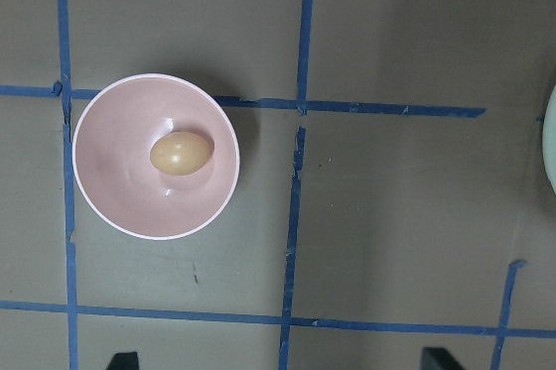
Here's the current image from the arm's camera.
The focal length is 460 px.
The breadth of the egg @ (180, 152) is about 6 cm.
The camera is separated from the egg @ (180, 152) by 44 cm.
